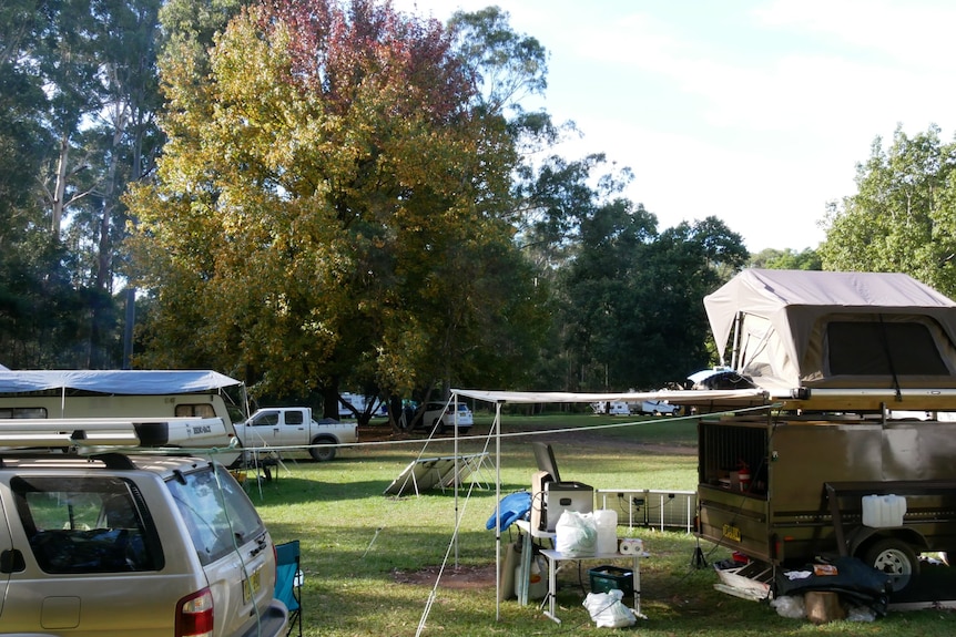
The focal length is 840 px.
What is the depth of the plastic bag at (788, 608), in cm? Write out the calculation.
Edge pixels: (771, 604), (805, 605)
Actual span ≈ 30.2 cm
Span in pixels = √((805 - 771)² + (605 - 604)²) = 34 px
Depth = focal length × actual span / span in pixels = 840 × 30.2 / 34 = 746.1 cm
